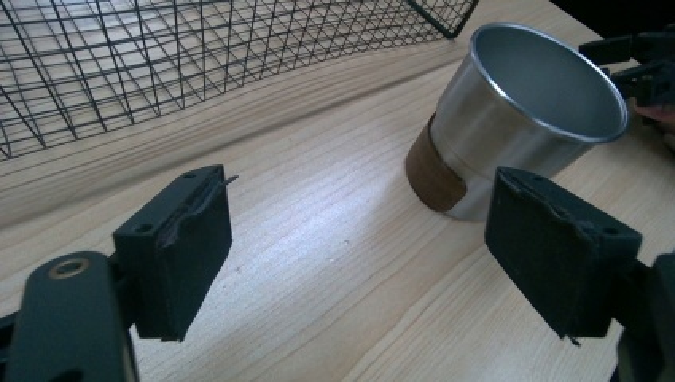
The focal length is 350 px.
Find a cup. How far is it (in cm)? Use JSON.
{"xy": [526, 120], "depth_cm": 13.7}
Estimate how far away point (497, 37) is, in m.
0.178
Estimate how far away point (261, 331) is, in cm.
14.9
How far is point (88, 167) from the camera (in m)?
0.170
